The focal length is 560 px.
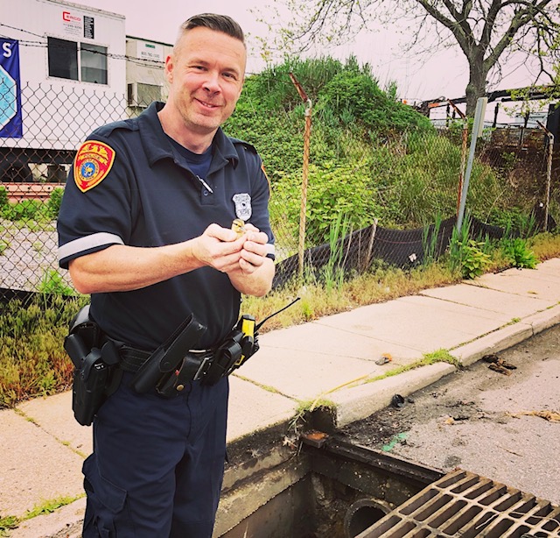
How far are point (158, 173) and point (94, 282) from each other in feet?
1.31

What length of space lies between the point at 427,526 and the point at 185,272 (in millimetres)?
1810

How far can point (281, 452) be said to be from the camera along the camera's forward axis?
3367mm

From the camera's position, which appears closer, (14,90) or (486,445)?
(486,445)

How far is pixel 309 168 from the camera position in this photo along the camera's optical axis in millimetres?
9109

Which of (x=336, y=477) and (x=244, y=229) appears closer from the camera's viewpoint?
(x=244, y=229)

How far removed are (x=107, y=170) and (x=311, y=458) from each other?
2485mm

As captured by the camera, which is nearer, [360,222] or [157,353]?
[157,353]

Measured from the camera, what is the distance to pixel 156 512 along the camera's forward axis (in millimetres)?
1870

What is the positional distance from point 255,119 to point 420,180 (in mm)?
5424

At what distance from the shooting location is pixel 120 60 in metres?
16.2

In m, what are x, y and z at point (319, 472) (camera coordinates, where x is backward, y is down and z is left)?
(-3.48, 1.27, -0.25)

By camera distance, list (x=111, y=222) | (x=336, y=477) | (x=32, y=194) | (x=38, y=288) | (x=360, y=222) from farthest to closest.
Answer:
1. (x=32, y=194)
2. (x=360, y=222)
3. (x=38, y=288)
4. (x=336, y=477)
5. (x=111, y=222)

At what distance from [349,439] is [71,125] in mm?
13791

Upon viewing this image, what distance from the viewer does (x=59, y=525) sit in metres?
2.31

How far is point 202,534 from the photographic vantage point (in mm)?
2094

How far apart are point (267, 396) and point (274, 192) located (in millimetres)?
6309

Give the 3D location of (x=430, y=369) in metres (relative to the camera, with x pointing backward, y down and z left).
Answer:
(-4.46, 0.80, -1.20)

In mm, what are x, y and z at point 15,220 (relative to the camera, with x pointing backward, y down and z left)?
(-9430, -822, 4478)

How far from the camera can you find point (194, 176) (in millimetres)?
1816

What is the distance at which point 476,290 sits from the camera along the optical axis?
726 cm

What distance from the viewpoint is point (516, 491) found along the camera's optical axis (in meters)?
2.90

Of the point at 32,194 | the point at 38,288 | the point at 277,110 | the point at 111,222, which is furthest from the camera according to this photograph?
the point at 277,110
